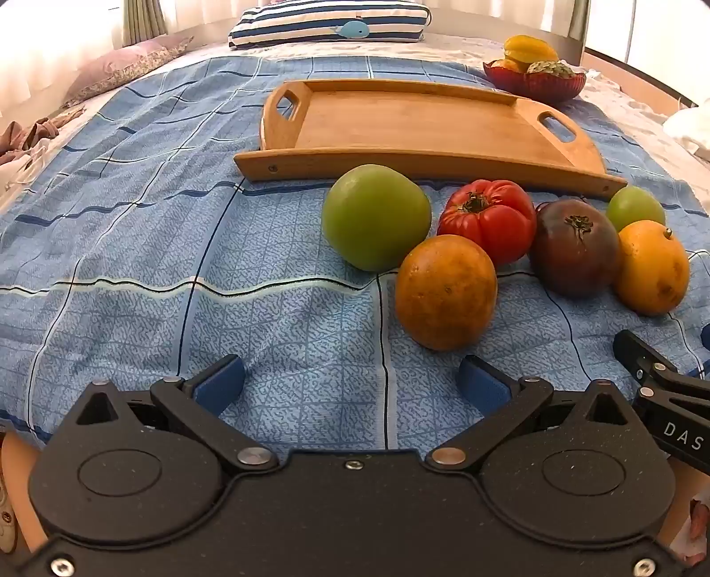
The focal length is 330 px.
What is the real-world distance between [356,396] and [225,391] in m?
0.053

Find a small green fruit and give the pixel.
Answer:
[635,207]

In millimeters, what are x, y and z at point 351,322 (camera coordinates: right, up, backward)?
(-1, -20, -154)

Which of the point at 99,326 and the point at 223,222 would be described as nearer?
the point at 99,326

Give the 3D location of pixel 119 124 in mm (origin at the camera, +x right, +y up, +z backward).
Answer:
(-389, 258, -401)

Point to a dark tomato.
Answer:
(575, 247)

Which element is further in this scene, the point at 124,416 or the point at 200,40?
the point at 200,40

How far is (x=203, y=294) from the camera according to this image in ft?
0.548

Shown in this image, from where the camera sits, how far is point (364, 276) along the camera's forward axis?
18.1 centimetres

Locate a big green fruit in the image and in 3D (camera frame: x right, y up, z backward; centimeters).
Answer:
(375,218), at (1.1, 3.1, -16.2)

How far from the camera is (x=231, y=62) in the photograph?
1.733 ft

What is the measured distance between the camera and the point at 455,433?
122mm

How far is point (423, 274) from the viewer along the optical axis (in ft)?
0.443

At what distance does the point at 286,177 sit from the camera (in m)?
0.253

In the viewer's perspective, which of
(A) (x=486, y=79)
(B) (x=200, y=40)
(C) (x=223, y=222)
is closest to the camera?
(C) (x=223, y=222)

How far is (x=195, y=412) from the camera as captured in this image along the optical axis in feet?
0.238

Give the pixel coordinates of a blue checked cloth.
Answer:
[155, 266]

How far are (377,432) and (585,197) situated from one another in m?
0.297

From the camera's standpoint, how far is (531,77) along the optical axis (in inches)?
17.43

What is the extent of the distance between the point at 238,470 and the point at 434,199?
22.4cm

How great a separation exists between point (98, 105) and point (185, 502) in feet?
3.795

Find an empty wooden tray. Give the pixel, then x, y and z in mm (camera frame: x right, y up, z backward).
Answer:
(426, 129), at (77, 160, -322)

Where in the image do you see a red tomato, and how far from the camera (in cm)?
(491, 218), 16.2 cm
